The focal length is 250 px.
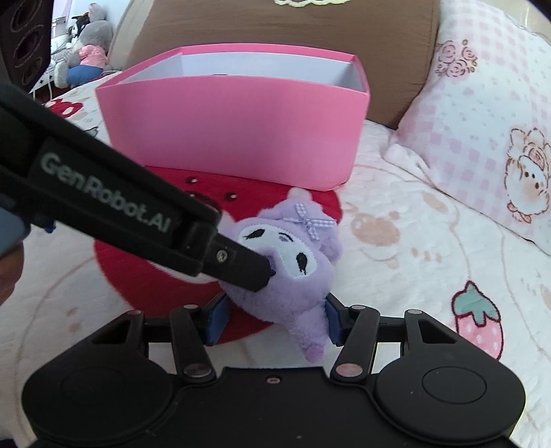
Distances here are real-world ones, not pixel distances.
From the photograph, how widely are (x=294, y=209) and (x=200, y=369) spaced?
0.371ft

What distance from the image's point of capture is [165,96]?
0.642 ft

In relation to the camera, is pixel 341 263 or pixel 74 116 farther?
pixel 74 116

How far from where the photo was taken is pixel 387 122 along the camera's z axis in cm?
34.6

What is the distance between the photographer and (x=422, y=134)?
0.855 ft

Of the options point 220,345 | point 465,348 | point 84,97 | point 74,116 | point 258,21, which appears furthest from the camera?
point 84,97

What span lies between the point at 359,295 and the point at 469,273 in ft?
0.398

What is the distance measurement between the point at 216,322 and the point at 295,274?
4.3cm

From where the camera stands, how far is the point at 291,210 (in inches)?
6.00

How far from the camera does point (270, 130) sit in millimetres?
207

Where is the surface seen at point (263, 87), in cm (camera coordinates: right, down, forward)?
(-0.7, -11.8, 17.7)

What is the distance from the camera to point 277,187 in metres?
0.250

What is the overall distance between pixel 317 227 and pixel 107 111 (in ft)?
0.850

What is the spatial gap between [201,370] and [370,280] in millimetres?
158

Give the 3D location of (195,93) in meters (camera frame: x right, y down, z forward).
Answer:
(-0.067, -0.125, 0.190)

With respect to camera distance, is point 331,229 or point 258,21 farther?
point 258,21

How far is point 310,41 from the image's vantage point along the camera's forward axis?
0.965ft

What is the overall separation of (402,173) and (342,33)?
0.733 ft

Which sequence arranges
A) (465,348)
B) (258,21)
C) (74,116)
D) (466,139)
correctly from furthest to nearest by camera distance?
1. (74,116)
2. (258,21)
3. (466,139)
4. (465,348)

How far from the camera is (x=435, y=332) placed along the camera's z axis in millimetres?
69

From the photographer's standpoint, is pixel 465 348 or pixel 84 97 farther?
pixel 84 97

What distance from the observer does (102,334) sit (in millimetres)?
66

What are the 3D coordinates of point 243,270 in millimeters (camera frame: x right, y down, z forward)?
(-12, 13, 104)
